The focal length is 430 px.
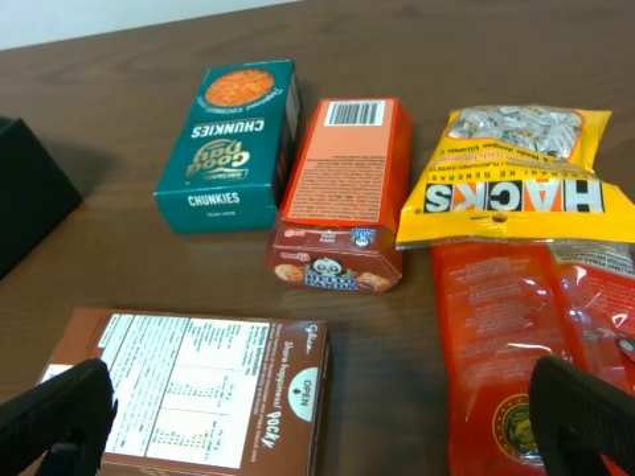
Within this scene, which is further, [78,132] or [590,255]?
[78,132]

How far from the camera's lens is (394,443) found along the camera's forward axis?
0.203 metres

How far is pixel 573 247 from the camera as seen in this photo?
8.16 inches

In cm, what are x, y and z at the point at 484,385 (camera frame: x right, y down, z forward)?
(7.5, 6.6, 19.3)

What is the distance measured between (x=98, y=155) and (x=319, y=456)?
0.322 metres

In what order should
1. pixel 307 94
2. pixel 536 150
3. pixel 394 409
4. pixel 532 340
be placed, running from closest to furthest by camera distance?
pixel 532 340 → pixel 394 409 → pixel 536 150 → pixel 307 94

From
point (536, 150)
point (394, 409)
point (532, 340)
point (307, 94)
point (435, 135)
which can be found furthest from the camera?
point (307, 94)

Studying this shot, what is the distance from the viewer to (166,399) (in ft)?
0.677

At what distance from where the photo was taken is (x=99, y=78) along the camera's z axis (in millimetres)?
481

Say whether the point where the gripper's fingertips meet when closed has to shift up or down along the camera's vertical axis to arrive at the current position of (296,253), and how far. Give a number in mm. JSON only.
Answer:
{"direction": "up", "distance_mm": 26}

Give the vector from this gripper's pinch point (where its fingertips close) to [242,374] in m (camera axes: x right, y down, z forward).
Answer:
(-0.035, 0.032, 0.114)

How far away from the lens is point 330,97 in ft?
1.283

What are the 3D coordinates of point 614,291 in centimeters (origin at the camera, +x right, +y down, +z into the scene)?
(13.9, 2.5, 20.0)

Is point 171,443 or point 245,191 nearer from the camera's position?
point 171,443

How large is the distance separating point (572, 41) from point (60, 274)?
18.73 inches

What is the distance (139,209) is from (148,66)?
0.767 ft

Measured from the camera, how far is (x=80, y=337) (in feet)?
0.777

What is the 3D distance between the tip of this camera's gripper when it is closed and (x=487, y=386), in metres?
0.129

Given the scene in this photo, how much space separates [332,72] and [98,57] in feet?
1.001

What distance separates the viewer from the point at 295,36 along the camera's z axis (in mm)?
477

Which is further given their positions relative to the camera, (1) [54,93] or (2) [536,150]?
(1) [54,93]

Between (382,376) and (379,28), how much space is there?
383 millimetres

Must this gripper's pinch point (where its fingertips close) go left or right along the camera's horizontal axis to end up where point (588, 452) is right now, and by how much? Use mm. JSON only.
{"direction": "right", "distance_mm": 53}

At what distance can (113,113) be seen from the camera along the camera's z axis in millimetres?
428

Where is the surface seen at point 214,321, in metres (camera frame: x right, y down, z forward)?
(-0.055, 0.045, 0.230)

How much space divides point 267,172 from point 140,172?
0.150m

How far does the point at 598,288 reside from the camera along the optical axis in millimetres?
200
